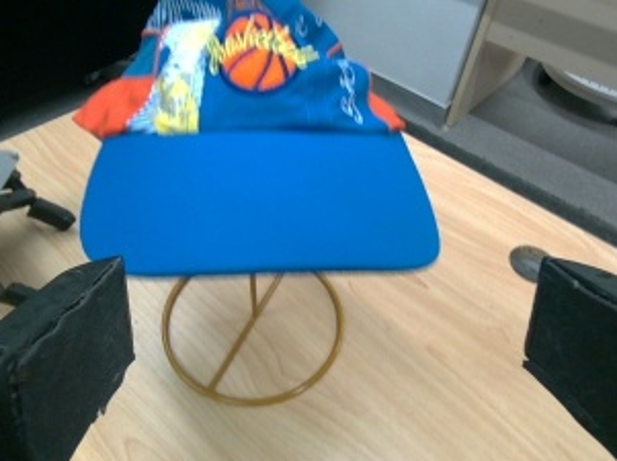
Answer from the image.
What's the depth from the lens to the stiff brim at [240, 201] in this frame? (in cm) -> 16.4 cm
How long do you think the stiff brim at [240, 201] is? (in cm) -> 13.6 cm
